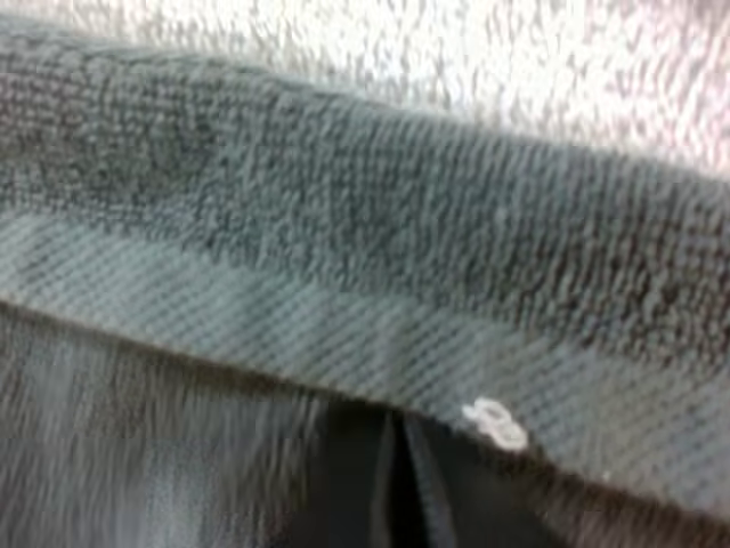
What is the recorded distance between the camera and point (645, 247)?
0.108 meters

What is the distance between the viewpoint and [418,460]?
98 millimetres

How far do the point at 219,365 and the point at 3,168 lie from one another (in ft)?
0.175

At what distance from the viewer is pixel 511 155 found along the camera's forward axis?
0.358 feet

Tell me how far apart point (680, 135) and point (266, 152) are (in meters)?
0.065

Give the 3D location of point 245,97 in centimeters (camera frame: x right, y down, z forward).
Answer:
(-2.1, -3.1, 11.6)

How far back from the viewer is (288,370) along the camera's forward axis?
115 millimetres

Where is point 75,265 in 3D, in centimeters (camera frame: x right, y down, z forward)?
(-5.3, -0.3, 12.5)

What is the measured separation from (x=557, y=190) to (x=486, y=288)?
0.062 feet

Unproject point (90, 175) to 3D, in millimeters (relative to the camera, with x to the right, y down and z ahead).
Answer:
(-50, -19, 123)

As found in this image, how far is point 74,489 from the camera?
12.5 centimetres

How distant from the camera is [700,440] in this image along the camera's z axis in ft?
0.349

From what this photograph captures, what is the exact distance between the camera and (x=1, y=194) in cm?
12.8

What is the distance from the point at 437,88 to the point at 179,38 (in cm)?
4.6

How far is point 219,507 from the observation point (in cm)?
12.1

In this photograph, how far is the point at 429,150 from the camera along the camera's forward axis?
0.111 metres
